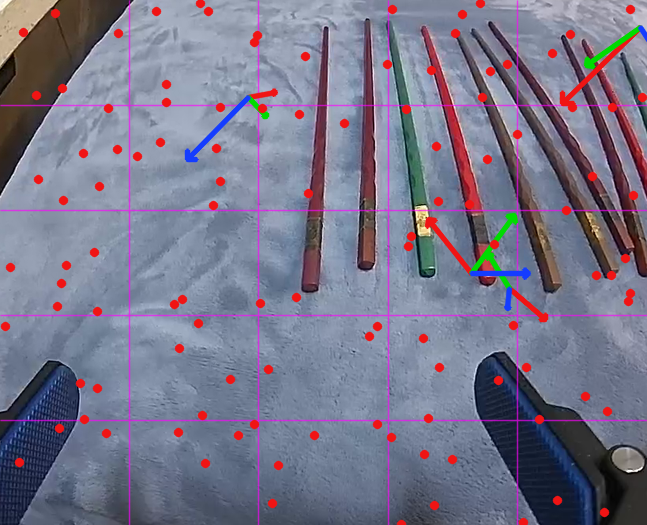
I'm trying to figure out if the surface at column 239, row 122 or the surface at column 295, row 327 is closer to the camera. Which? The surface at column 295, row 327
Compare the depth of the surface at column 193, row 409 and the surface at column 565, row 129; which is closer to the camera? The surface at column 193, row 409
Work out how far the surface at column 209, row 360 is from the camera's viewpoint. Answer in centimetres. 20.8 centimeters
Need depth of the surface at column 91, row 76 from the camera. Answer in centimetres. 33.5 centimeters
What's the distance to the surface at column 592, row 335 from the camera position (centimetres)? 20.8 centimeters
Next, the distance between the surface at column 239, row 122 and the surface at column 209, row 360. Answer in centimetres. 15.8 centimeters
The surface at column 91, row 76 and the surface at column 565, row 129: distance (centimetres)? 35.4 centimeters
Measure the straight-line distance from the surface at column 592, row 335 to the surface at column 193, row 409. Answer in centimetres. 18.6 centimeters
